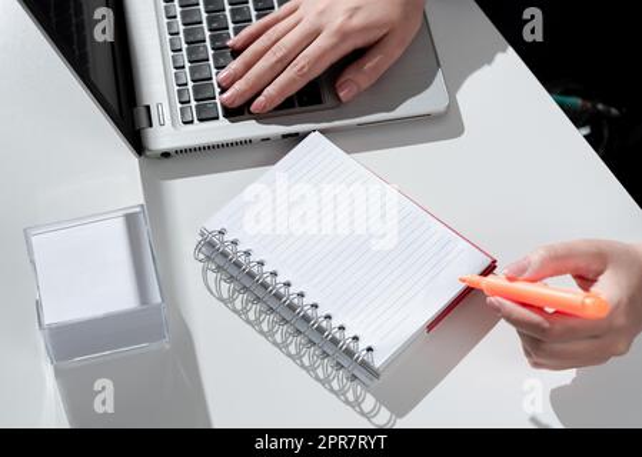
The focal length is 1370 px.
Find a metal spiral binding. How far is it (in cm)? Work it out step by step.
Location: (273, 314)
Edges: (198, 243), (375, 379)
Span in pixels = √((375 - 198)² + (379 - 243)²) = 223 px
Physical span ≈ 17.7 cm
Depth = focal length × physical span / span in pixels = 1370 × 17.7 / 223 = 108.7 cm
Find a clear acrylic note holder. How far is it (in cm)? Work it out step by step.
Location: (97, 286)
Edges: (87, 217), (105, 354)
Span in pixels = √((105 - 87)² + (354 - 217)²) = 138 px
Physical span ≈ 10.5 cm
Depth = focal length × physical span / span in pixels = 1370 × 10.5 / 138 = 104.2 cm
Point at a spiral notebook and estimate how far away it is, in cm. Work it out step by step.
Location: (339, 256)
Edges: (222, 210), (453, 304)
Span in pixels = √((453 - 222)² + (304 - 210)²) = 249 px
Physical span ≈ 19.9 cm
Depth = focal length × physical span / span in pixels = 1370 × 19.9 / 249 = 109.5 cm
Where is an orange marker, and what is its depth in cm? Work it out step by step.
Location: (542, 296)
Edges: (459, 279), (609, 310)
Span in pixels = √((609 - 459)² + (310 - 279)²) = 153 px
Physical span ≈ 11.2 cm
Depth = focal length × physical span / span in pixels = 1370 × 11.2 / 153 = 100.3 cm
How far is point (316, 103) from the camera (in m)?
1.14
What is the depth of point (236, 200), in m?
1.11
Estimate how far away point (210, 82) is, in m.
1.14
